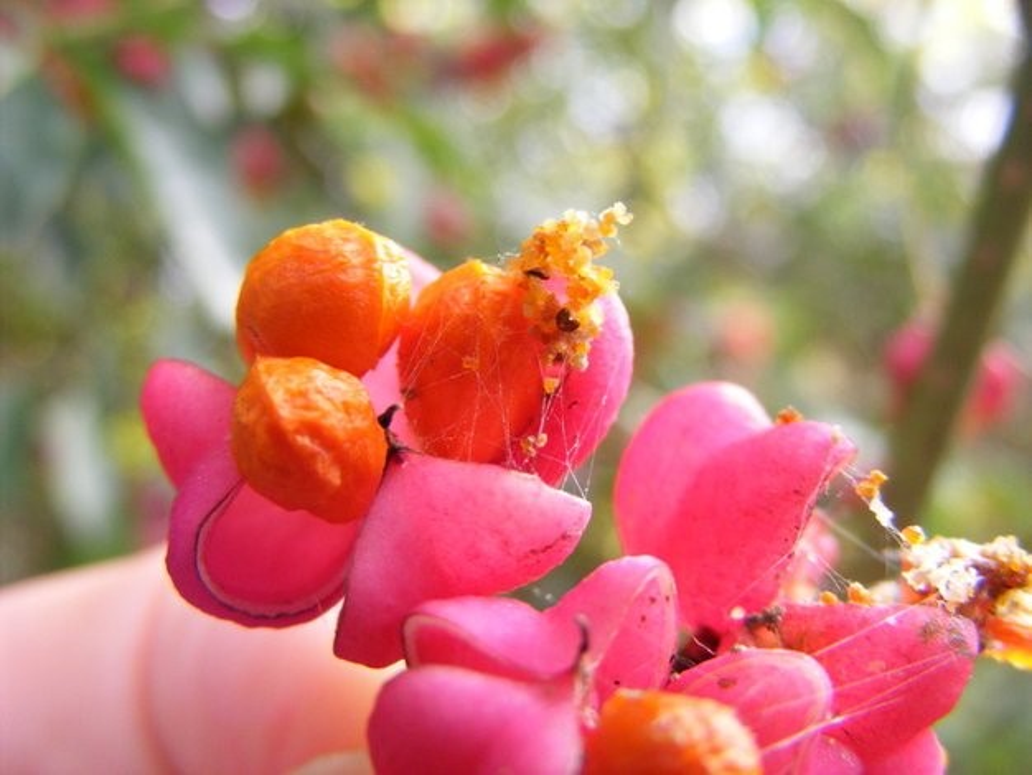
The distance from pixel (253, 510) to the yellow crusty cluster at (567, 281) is 1.4 centimetres.
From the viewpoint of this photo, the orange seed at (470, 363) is 6.3 centimetres away.
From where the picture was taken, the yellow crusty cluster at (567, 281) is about 6.3 centimetres away.
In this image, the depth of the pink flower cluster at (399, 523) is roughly 6.2 centimetres.
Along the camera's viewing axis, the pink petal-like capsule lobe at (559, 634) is 6.1 centimetres out.
